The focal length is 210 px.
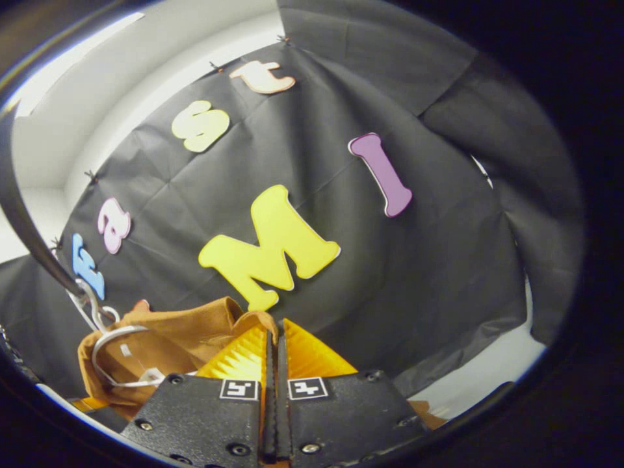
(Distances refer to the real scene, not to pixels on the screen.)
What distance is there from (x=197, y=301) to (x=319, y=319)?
388 mm

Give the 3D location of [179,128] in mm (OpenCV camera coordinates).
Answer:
(-466, -460, 561)

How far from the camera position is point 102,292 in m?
0.507

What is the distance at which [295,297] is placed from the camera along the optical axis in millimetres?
570

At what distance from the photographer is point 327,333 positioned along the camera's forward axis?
0.591m

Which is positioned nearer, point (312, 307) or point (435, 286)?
point (312, 307)

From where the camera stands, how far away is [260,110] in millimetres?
606

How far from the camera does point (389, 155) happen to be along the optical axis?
2.132 ft

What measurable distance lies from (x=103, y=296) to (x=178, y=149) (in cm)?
79.1

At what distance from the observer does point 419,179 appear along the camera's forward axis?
66.0 centimetres

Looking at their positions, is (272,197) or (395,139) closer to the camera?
(272,197)

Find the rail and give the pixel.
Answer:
(17, 208)

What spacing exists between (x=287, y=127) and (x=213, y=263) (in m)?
0.552

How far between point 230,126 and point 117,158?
0.514 meters

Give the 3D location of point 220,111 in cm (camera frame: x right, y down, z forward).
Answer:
(-31.0, -52.3, 58.9)

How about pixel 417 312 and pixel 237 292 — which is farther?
pixel 417 312

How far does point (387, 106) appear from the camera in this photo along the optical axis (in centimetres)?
66.1

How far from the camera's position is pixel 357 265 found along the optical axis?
0.594 metres
